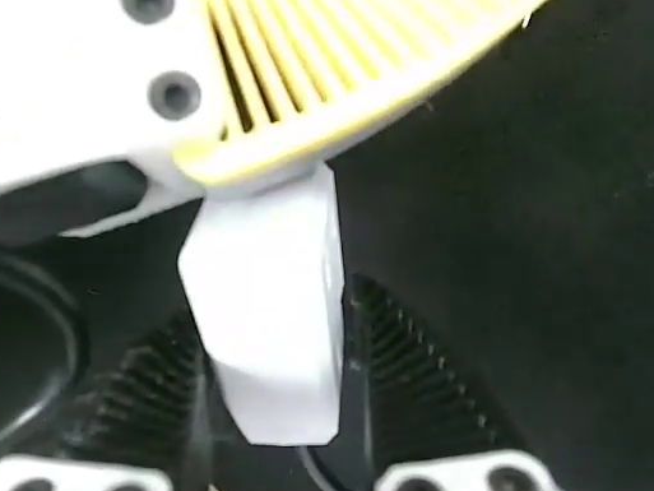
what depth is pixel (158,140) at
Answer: 75 millimetres
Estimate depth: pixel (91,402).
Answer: 90 millimetres
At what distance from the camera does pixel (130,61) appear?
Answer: 74 millimetres
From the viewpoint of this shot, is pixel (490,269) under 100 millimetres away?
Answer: No
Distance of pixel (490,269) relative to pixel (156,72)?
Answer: 178 millimetres
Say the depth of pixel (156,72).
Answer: 75 millimetres
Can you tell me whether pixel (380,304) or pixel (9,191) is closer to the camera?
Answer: Pixel (9,191)
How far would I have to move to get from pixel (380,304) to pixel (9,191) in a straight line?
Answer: 73 millimetres
